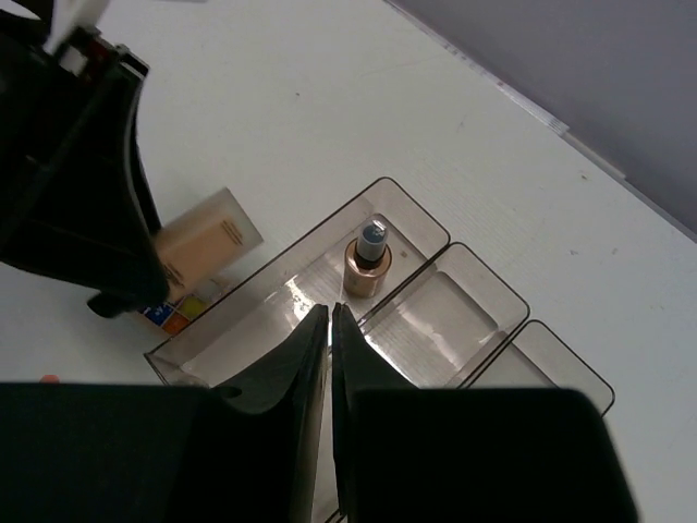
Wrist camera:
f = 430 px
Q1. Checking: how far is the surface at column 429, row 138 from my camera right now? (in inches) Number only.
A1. 17.1

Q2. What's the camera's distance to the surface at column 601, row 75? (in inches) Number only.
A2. 15.6

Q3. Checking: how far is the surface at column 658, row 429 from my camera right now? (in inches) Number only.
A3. 13.6

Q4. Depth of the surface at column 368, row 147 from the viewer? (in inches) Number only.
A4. 16.8

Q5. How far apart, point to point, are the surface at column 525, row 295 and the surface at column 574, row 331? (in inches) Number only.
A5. 2.0

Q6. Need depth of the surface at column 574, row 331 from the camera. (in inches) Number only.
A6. 14.6

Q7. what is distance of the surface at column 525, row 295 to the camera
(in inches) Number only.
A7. 15.0

